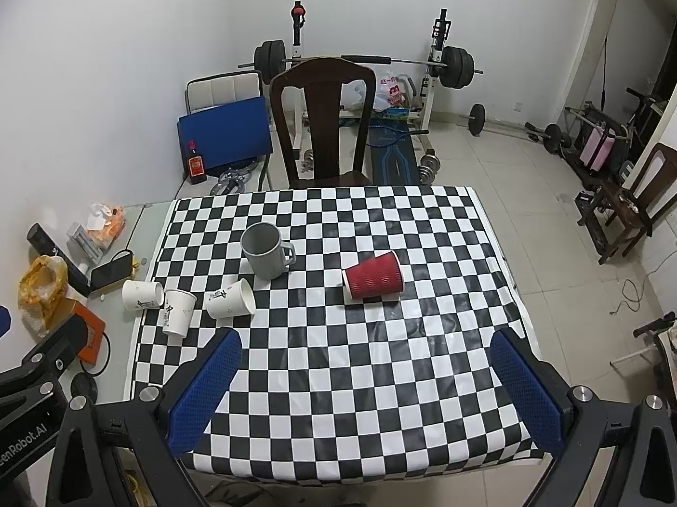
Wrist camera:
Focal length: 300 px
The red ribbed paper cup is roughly 7.2 centimetres across.
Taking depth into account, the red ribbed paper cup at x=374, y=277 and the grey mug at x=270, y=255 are 19.7 centimetres apart.
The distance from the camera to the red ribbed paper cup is 54.0 centimetres.
